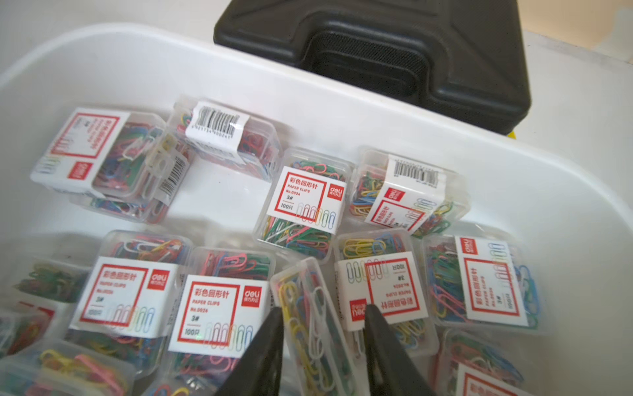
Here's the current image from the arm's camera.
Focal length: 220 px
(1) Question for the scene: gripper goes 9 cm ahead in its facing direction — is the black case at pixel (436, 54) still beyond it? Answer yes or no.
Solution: Yes
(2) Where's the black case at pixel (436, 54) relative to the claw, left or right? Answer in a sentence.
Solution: For alignment with the black case at pixel (436, 54), the direction of travel is right.
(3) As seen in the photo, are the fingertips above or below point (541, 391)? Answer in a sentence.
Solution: In the photo, the fingertips are above point (541, 391).
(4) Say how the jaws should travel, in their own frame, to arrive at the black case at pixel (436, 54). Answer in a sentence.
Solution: The TCP reaches the black case at pixel (436, 54) after a tool-frame translation of 8.0 cm to the right, 10.0 cm up and 12.0 cm forward.
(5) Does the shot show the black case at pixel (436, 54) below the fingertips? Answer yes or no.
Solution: No.
